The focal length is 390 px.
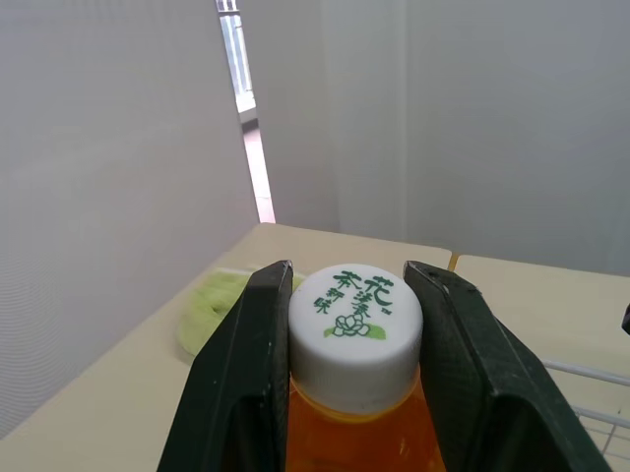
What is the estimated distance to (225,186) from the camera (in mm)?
748

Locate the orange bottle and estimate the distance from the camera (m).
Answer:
[354, 328], 0.077 m

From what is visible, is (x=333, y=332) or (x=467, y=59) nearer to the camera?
(x=333, y=332)

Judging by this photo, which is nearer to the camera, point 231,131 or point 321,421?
point 321,421

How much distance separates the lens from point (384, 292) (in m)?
0.086

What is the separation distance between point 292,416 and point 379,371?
2.5cm

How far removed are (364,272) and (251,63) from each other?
2.796 ft

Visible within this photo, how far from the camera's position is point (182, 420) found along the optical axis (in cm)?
5.8

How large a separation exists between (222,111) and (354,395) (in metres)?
0.715

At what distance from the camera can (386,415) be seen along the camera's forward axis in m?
0.083

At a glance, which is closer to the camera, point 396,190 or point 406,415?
point 406,415

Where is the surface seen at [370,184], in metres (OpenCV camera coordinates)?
(0.128, -0.126, 0.912)

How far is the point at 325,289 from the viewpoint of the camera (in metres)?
0.088

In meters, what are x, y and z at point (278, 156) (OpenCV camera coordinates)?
(-0.090, -0.194, 0.927)

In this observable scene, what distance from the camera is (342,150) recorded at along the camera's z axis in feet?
2.665

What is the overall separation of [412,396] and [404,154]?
3.017 ft

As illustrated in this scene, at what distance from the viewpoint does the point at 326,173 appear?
85.5 cm

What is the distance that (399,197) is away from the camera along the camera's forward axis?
1008 mm
